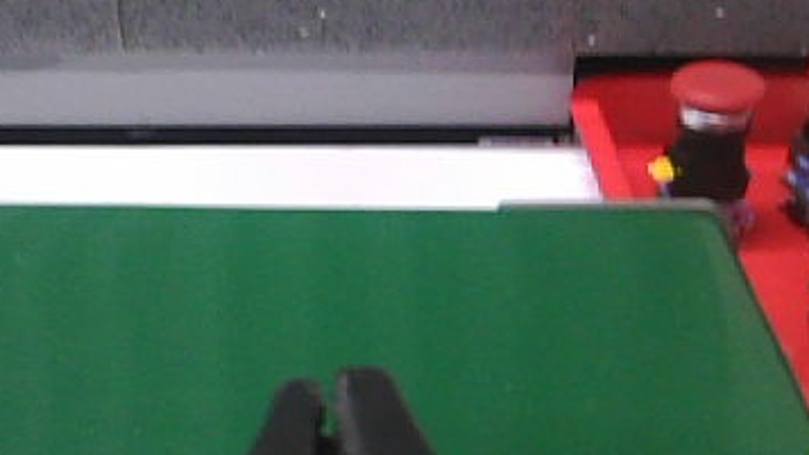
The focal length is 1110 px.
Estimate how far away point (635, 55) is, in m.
0.54
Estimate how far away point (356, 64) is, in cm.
55.3
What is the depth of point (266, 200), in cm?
53.0
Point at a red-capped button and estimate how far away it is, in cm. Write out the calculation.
Pixel: (719, 87)
Edges: (671, 88), (764, 88)
Apparent size = 764 - 671 = 93 px
Actual size ~ 3.6 cm
Distance = focal length * actual size / apparent size = 1110 * 3.6 / 93 = 43.0 cm
